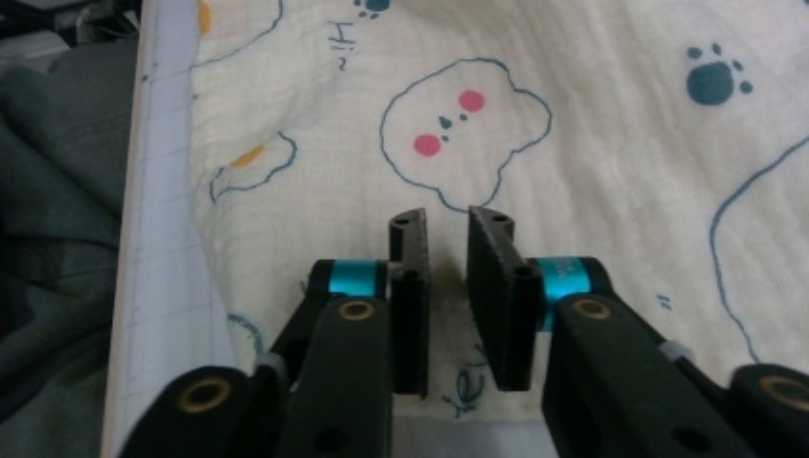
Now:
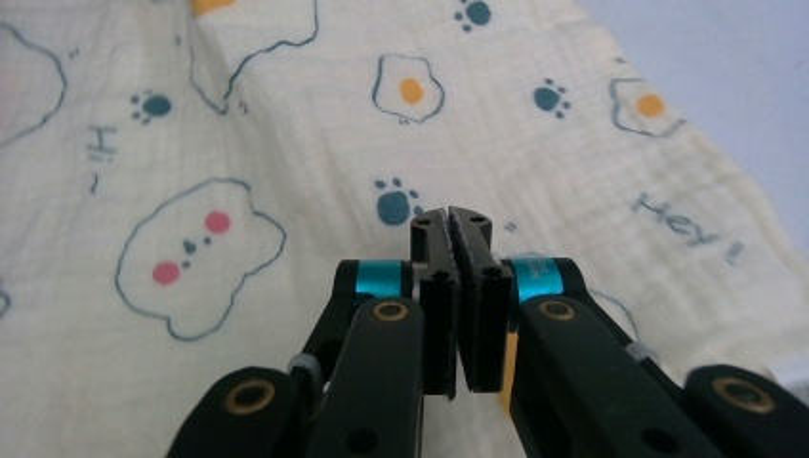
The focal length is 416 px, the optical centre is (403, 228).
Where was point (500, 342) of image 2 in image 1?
on the gripper
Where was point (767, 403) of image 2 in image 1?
on the gripper
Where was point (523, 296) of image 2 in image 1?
on the gripper
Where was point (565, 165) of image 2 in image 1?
out of view
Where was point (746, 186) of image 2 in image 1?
out of view
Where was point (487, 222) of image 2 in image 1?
on the gripper
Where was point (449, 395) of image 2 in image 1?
on the gripper
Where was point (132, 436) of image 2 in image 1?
out of view
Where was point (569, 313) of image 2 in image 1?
on the gripper
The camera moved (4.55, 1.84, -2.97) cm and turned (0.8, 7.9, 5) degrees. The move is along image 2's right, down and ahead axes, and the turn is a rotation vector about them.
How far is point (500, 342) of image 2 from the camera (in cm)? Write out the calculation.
Match in image 1: it moves with the camera, so can't triangulate
Depth ≈ 7.7 cm
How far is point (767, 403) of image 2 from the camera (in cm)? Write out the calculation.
Match in image 1: it moves with the camera, so can't triangulate
Depth ≈ 5.0 cm
